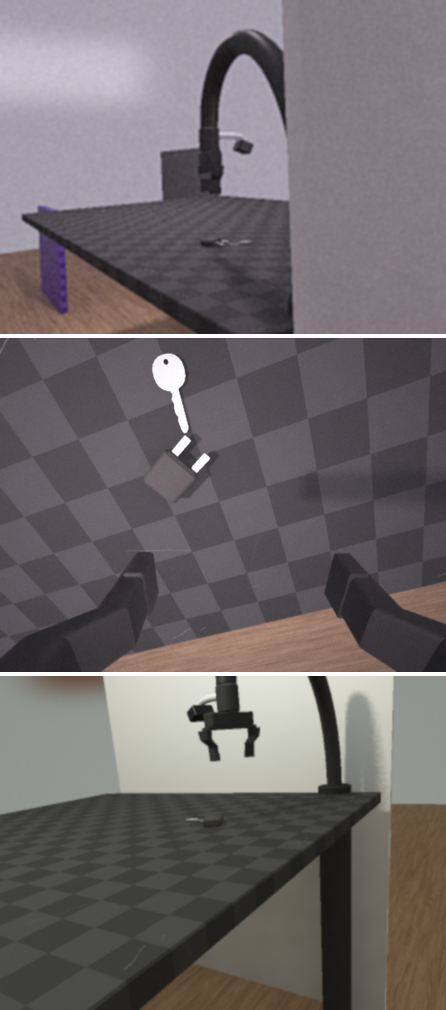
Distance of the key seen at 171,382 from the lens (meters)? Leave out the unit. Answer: 0.180
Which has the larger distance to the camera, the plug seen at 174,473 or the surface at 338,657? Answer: surface at 338,657
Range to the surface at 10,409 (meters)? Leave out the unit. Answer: 0.191
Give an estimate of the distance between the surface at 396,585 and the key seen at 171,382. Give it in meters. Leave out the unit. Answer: 0.335
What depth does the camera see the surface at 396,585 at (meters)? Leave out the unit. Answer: 0.277
